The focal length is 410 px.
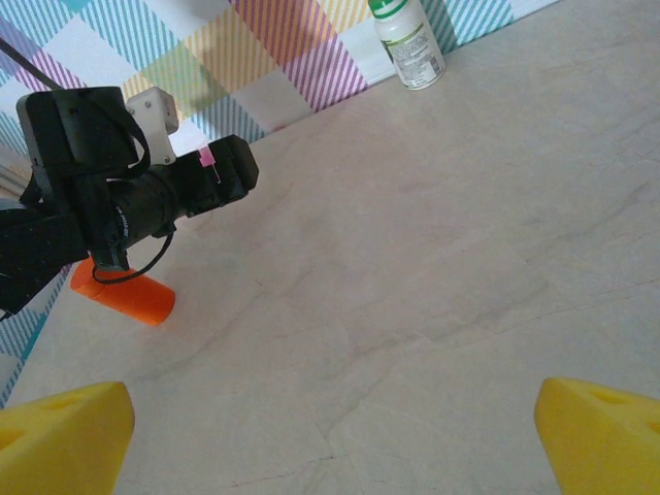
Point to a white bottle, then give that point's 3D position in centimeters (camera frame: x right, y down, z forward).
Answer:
(409, 46), at (8.7, -20.9, 41.6)

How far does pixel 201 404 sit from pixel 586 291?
1.159 feet

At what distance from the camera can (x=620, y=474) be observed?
0.068m

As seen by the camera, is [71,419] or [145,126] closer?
[71,419]

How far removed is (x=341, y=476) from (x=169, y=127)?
35.1 centimetres

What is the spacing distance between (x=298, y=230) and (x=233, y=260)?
0.319ft

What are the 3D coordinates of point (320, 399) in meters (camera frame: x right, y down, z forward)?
(-0.004, 0.125, 0.335)

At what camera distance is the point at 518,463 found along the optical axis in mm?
240

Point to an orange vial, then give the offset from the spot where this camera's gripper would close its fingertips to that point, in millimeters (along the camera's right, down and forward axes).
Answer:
(124, 294), offset (-238, 19, 382)

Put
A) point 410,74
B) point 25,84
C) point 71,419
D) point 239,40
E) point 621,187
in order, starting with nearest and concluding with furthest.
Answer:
point 71,419 < point 621,187 < point 410,74 < point 239,40 < point 25,84

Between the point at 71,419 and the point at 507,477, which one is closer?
the point at 71,419

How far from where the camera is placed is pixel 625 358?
0.236 m

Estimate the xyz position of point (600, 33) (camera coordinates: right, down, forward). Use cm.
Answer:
(24.8, -19.4, 36.1)

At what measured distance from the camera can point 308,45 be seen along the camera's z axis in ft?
1.589

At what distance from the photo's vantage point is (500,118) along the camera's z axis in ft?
1.235

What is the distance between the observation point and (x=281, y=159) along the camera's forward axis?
1.806ft

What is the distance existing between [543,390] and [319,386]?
10.64 inches

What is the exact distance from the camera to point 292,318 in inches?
15.63

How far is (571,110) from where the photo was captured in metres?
0.338
